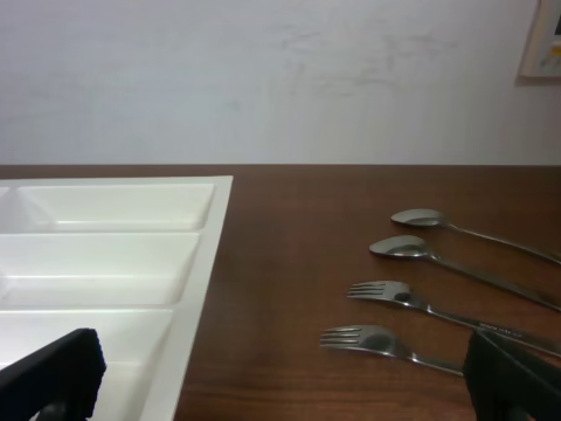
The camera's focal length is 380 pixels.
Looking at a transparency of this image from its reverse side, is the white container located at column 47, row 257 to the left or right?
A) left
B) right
B)
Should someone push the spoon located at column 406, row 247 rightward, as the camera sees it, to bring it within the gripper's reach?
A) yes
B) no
B)
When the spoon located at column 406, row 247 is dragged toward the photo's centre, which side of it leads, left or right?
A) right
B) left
B)
